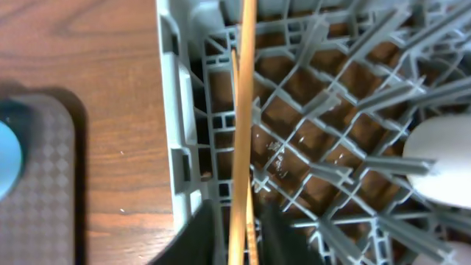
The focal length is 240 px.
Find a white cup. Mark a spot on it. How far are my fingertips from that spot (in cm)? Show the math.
Where the fingertips would meet: pixel (232, 219), depth ~ 9.5 cm
White cup: pixel (441, 169), depth ~ 16.8 cm
Ahead = object depth - fingertip depth = 16.8 - 9.5 = 7.3 cm
Right of the fingertips ~ 14.8 cm
Down from the fingertips ~ -0.8 cm
Distance = sqrt(ahead**2 + right**2 + down**2) = sqrt(7.3**2 + 14.8**2 + (-0.8)**2) = 16.5 cm
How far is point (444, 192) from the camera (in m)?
0.173
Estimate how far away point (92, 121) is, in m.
0.268
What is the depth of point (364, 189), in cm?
23.3
